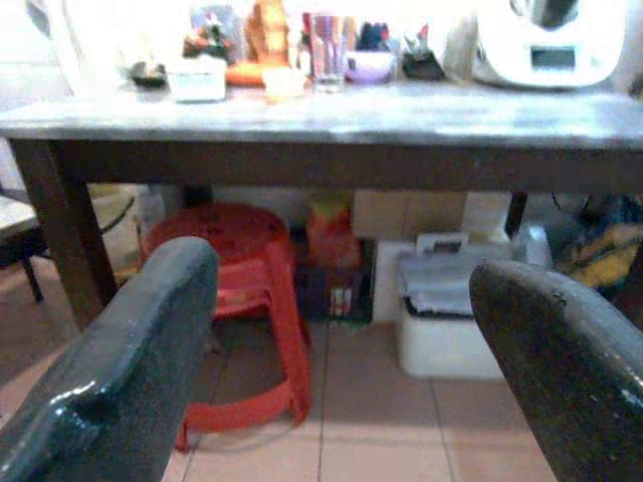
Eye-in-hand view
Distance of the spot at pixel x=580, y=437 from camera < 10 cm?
Yep
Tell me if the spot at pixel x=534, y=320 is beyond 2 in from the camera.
Yep
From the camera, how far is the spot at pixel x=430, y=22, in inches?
40.2
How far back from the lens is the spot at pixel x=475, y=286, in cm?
10.4
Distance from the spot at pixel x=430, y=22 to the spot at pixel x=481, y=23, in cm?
17.2
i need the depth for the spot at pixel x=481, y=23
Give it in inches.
34.8
